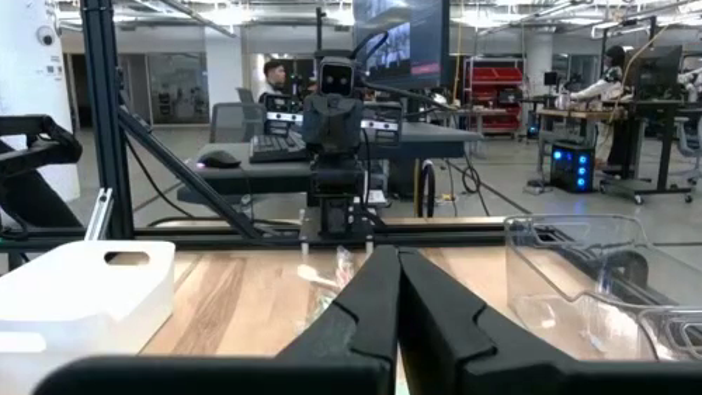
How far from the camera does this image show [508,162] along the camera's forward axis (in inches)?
220.90

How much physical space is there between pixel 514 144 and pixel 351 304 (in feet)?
19.63

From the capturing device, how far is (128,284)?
538 mm

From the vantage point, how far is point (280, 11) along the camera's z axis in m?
5.16

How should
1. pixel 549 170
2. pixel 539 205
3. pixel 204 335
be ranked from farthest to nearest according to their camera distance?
pixel 549 170 → pixel 539 205 → pixel 204 335

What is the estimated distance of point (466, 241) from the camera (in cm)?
77.9

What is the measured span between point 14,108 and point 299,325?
4097 mm

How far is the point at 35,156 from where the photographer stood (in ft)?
2.37

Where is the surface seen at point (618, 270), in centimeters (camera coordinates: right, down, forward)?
(37.0, 10.1, 62.6)

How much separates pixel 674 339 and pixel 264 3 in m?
5.42

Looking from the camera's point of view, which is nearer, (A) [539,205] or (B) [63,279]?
(B) [63,279]

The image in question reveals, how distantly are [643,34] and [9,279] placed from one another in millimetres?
6298

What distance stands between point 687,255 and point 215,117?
135.79 inches

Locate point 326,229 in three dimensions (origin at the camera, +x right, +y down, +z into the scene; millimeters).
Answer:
(-41, 54, 772)

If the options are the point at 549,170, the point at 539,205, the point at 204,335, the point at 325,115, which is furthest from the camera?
the point at 549,170

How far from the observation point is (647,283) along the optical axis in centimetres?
63.6

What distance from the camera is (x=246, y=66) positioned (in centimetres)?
528.7

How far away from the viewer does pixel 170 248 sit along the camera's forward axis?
0.55m

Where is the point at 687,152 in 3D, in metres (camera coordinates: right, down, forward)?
(3.310, -0.442, 4.411)

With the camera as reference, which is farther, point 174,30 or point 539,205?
point 174,30

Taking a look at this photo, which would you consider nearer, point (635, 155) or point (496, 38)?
point (635, 155)

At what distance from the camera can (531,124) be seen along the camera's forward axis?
557.8 cm

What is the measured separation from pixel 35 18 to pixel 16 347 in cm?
408.4
